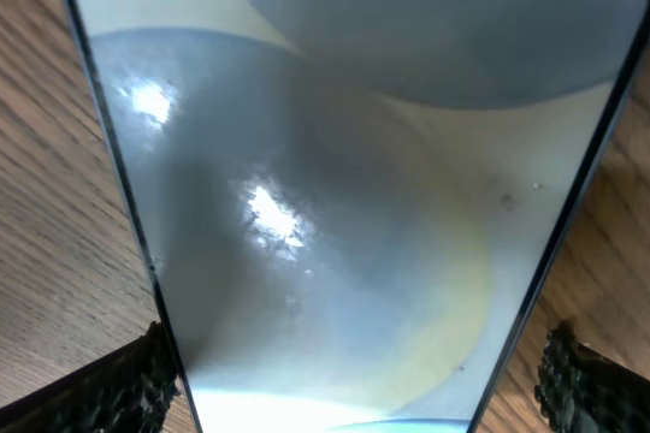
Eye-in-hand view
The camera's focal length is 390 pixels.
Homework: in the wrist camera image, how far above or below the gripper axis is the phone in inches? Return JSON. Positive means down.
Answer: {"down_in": -2.2}
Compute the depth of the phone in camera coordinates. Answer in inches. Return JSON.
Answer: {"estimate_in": 2.6}
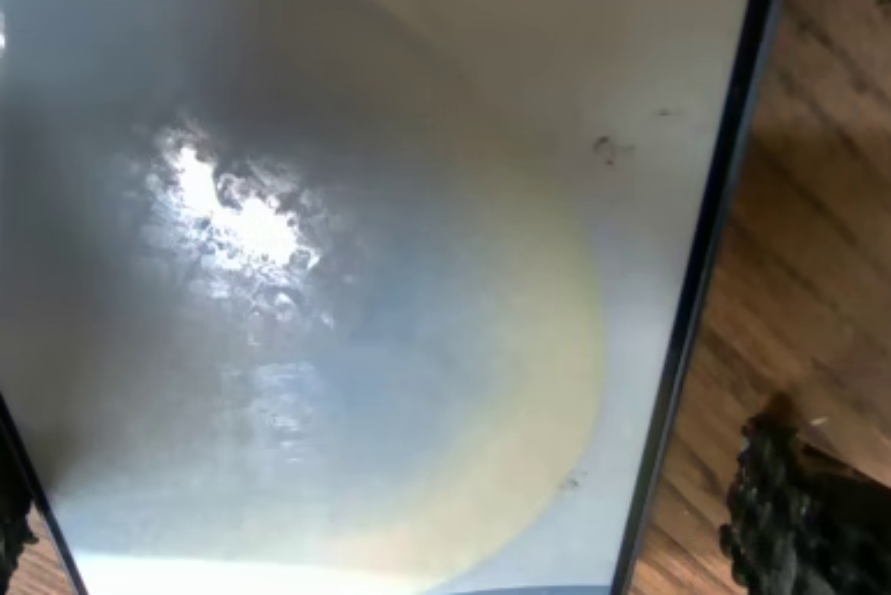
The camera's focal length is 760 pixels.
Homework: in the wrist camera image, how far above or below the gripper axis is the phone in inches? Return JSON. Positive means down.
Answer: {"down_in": -2.2}
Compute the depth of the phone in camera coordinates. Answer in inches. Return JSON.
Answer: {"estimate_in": 2.6}
